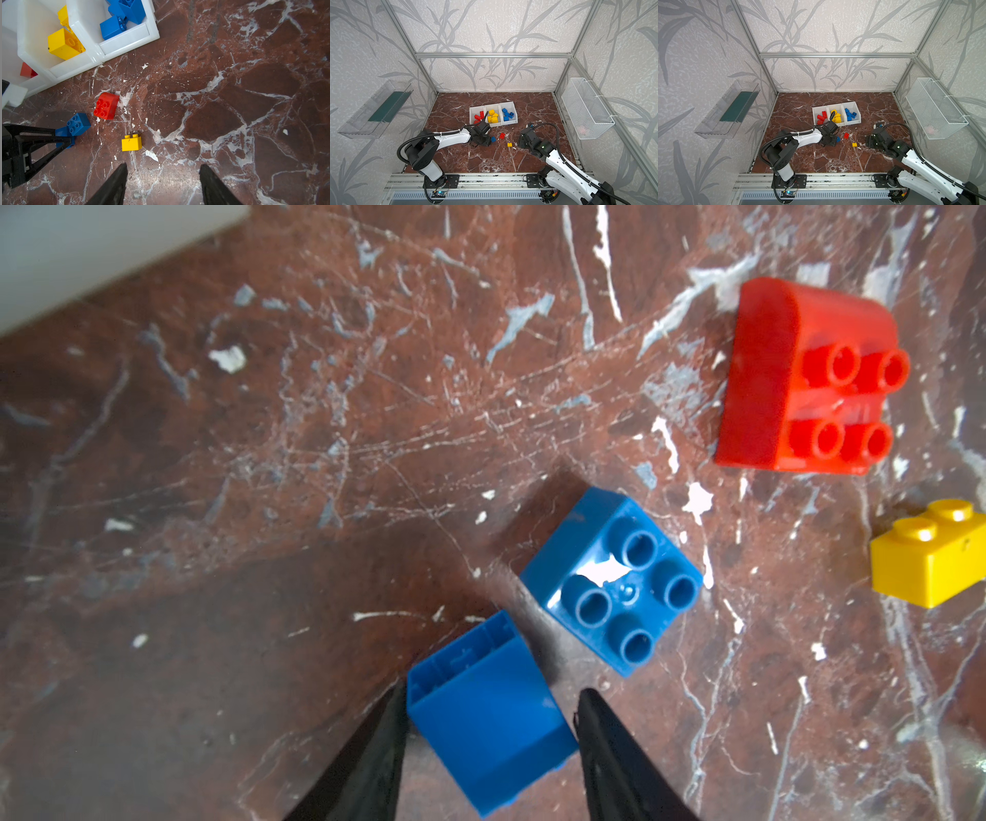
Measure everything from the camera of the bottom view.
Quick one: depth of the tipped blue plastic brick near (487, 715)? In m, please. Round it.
0.09 metres
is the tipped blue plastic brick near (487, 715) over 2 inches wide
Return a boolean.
False
